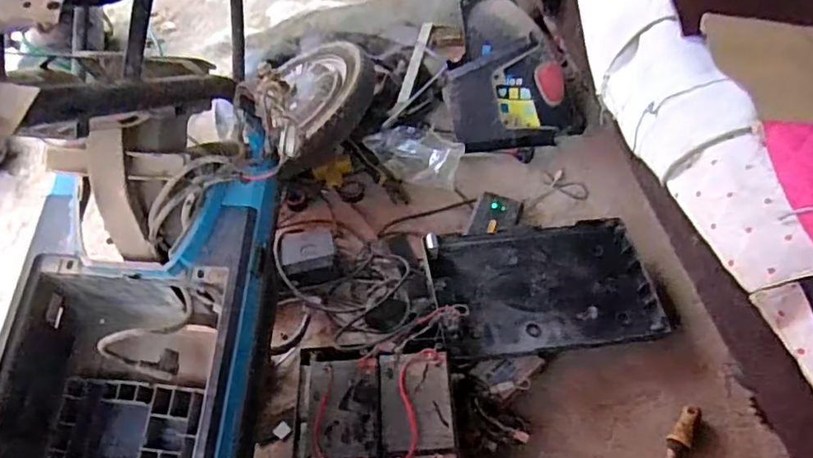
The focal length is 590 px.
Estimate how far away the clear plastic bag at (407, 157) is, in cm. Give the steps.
Edge pixels: (363, 139), (456, 171)
Actual span ≈ 20.2 cm
Span in pixels = √((456 − 363)² + (171 − 139)²) = 98 px
Depth = focal length × actual span ÷ span in pixels = 590 × 20.2 ÷ 98 = 121.6 cm
